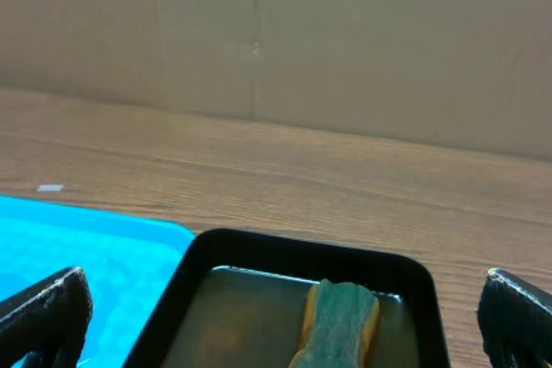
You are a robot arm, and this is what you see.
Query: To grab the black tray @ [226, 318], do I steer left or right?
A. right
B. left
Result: B
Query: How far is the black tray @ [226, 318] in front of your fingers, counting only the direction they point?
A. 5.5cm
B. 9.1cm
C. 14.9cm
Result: C
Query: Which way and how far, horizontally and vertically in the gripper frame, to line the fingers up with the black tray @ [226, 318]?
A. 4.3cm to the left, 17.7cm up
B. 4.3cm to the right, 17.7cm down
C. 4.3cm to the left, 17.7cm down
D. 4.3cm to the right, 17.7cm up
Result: C
